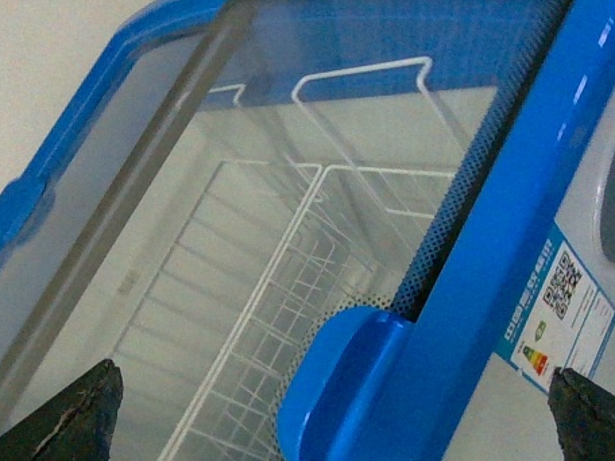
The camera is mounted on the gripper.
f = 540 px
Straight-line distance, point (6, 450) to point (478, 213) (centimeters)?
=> 20.0cm.
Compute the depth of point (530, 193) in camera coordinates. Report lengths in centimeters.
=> 22.3cm.
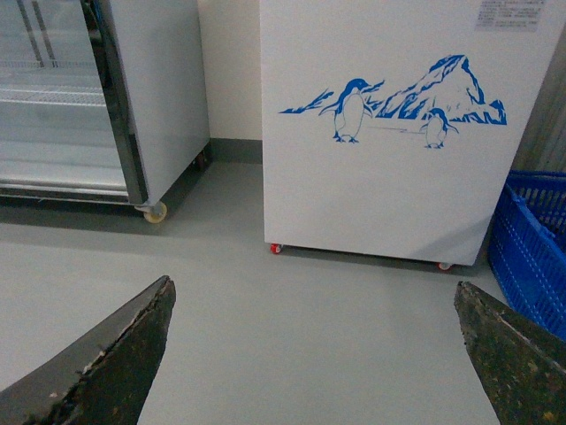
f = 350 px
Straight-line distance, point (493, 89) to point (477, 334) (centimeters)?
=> 67.0cm.
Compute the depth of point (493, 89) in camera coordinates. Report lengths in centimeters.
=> 61.7cm.
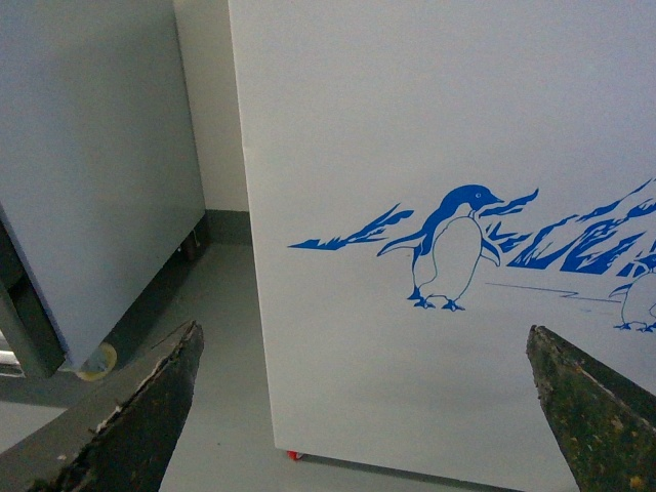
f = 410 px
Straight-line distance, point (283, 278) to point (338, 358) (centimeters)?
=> 11.6cm.
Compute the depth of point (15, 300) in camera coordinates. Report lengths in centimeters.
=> 52.4cm.
